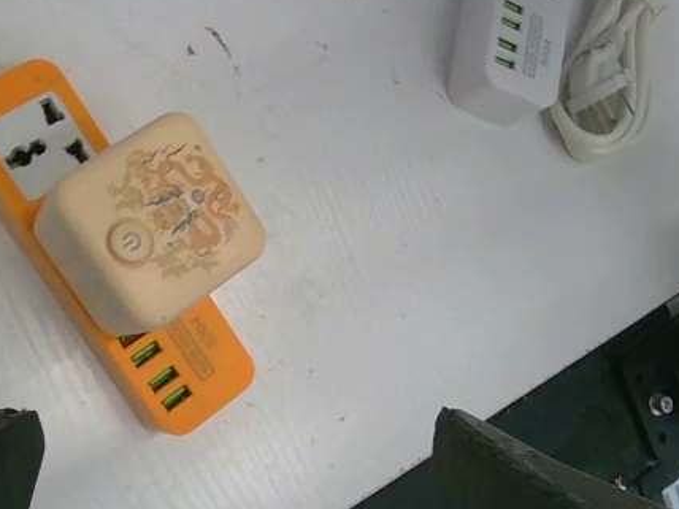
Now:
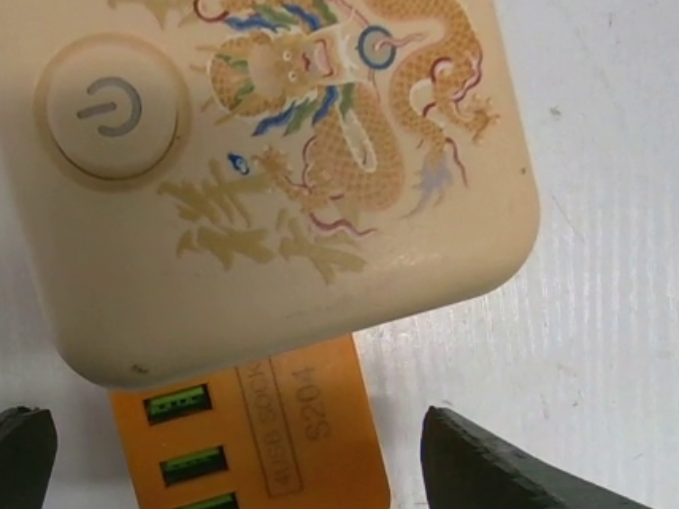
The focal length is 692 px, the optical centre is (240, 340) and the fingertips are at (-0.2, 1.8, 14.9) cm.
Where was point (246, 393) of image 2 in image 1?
[173, 337]
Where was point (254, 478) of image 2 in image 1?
[191, 374]
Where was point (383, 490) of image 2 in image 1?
[249, 362]
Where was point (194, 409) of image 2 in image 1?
[154, 353]
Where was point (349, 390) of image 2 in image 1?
[218, 319]
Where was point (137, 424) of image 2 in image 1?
[131, 369]
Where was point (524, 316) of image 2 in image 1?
[281, 260]
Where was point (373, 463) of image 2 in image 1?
[240, 350]
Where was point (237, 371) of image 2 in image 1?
[166, 329]
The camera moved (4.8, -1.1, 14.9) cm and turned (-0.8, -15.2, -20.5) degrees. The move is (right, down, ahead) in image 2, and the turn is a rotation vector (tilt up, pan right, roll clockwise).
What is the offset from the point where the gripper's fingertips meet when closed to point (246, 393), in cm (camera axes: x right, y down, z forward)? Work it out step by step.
Match in image 1: (173, 337)
Lens distortion: small
Without the rotation = (173, 337) rotated by (0.8, 15.2, 20.5) degrees = (361, 337)
Shift in x = 361 - 246 = 115 px
Pixels from centre = 361 - 240 = 121 px
Depth = (focal length · move right - pixels from centre · move ahead) / shift = (692 · 4.8 - 121 · 14.9) / 115 = (3321.6 - 1802.9) / 115 = 1518.7 / 115 = 13.2 cm
Right of the camera = (x - centre x) · depth / focal length = (246 - 240) · 13.2 / 692 = 0.1 cm
Down from the camera = (y - centre y) · depth / focal length = (393 - 340) · 13.2 / 692 = 1.0 cm
From the fingertips = (right, down, depth) - fingertips = (0.1, 1.0, 13.2) - (-0.2, 1.8, 14.9) = (0.3, -0.8, -1.7) cm
Between the fingers? no
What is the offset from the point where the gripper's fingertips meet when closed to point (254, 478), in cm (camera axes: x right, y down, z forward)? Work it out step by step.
Match in image 1: (191, 374)
Lens distortion: small
Without the rotation = (191, 374) rotated by (0.8, 15.2, 20.5) degrees = (365, 378)
Shift in x = 365 - 254 = 111 px
Pixels from centre = 365 - 240 = 125 px
Depth = (focal length · move right - pixels from centre · move ahead) / shift = (692 · 4.8 - 125 · 14.9) / 111 = (3321.6 - 1862.5) / 111 = 1459.1 / 111 = 13.1 cm
Right of the camera = (x - centre x) · depth / focal length = (254 - 240) · 13.1 / 692 = 0.3 cm
Down from the camera = (y - centre y) · depth / focal length = (478 - 340) · 13.1 / 692 = 2.6 cm
From the fingertips = (right, down, depth) - fingertips = (0.3, 2.6, 13.1) - (-0.2, 1.8, 14.9) = (0.5, 0.8, -1.8) cm
Between the fingers? yes
